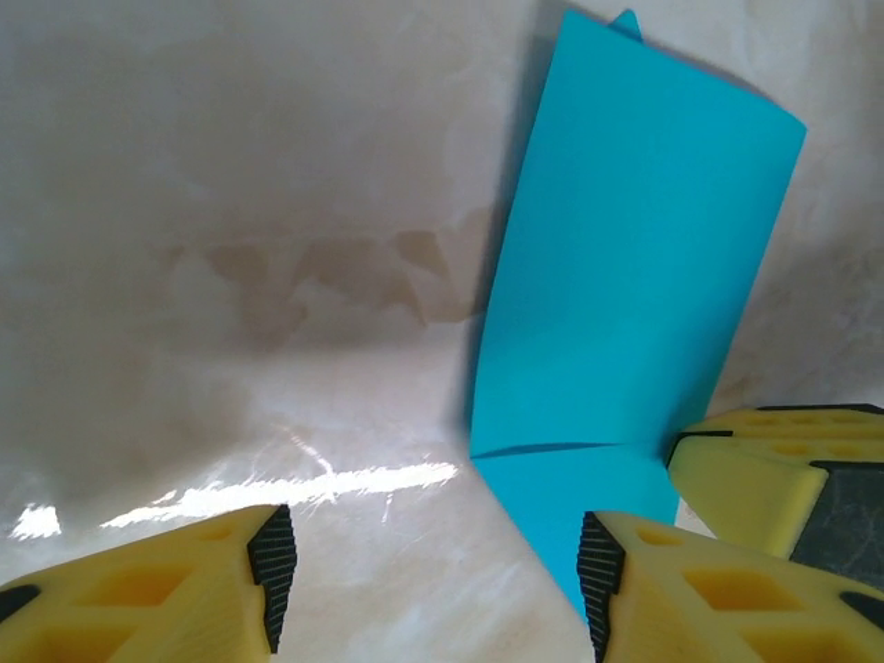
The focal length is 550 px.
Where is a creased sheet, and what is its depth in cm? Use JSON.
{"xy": [636, 264], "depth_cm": 14.4}
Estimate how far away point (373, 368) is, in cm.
11.8
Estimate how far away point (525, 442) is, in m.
0.14
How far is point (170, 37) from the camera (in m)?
0.09
